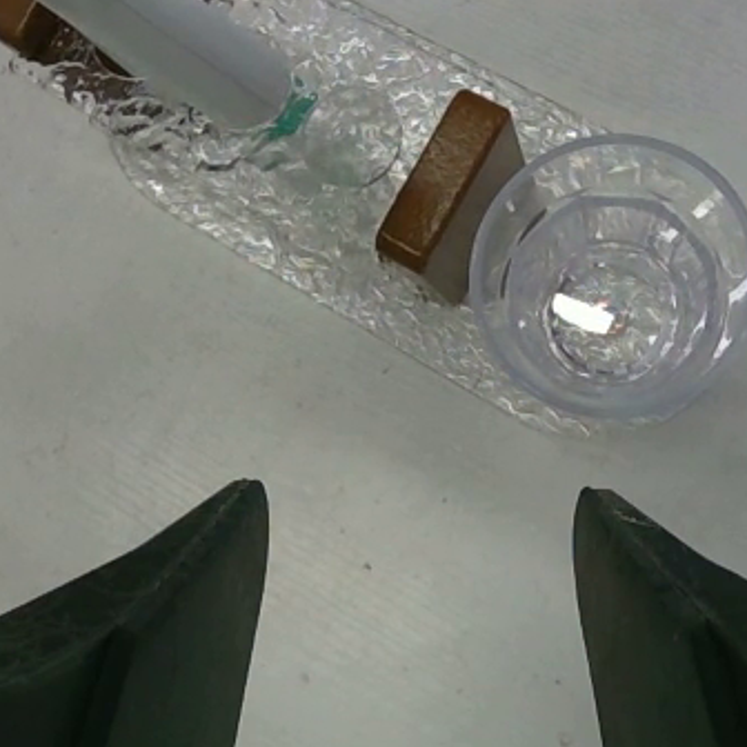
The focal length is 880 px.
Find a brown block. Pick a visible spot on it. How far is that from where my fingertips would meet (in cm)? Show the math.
Where the fingertips would meet: at (416, 507), depth ≈ 14.9 cm
Brown block: at (470, 156), depth ≈ 27.4 cm
Forward = object depth - fingertip depth = 27.4 - 14.9 = 12.5 cm
Right of the fingertips ≈ 1.4 cm
Down from the fingertips ≈ -9.4 cm
Distance = sqrt(forward^2 + right^2 + down^2) = sqrt(12.5^2 + 1.4^2 + (-9.4)^2) = 15.7 cm
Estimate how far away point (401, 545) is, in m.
0.354
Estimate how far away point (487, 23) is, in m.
0.362
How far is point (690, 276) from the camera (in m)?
0.256
